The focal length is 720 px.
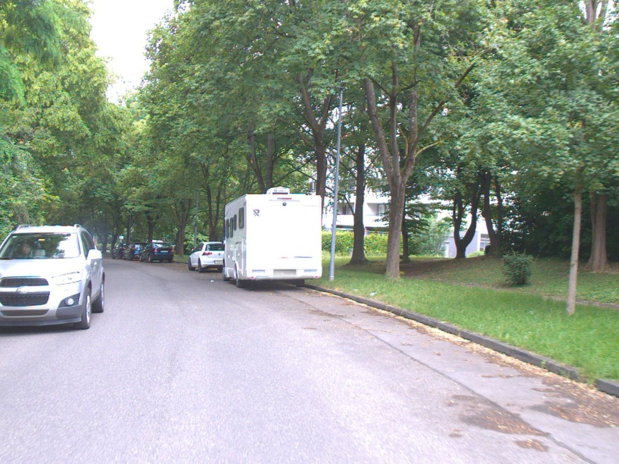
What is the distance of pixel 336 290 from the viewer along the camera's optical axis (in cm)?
2020

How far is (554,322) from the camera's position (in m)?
10.9

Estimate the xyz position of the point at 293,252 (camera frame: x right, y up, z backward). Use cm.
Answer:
(-47, -60, -2140)

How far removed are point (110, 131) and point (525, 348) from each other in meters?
30.8

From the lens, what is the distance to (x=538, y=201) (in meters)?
30.7

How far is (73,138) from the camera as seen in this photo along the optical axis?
39.6 metres

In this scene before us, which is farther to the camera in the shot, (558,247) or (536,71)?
(558,247)

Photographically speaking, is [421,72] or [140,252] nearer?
[421,72]

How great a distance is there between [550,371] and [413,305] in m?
6.41

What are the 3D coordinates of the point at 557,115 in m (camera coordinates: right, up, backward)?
(4.12, 1.84, -12.19)

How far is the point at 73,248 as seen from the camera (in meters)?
13.8

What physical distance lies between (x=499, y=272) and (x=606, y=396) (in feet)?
75.5

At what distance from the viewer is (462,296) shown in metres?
17.2

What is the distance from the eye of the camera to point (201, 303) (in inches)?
679

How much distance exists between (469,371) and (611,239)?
66.9 feet

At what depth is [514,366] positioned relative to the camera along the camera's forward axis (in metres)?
8.94

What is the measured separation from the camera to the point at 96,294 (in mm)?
13137

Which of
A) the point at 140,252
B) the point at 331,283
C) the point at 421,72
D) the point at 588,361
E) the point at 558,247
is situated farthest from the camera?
the point at 140,252

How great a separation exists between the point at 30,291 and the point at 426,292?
371 inches

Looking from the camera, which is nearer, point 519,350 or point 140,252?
point 519,350

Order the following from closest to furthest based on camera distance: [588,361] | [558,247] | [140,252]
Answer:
[588,361]
[558,247]
[140,252]

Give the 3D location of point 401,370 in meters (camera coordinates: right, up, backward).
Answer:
(1.09, -1.57, -8.60)

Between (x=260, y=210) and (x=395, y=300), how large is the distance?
652 cm
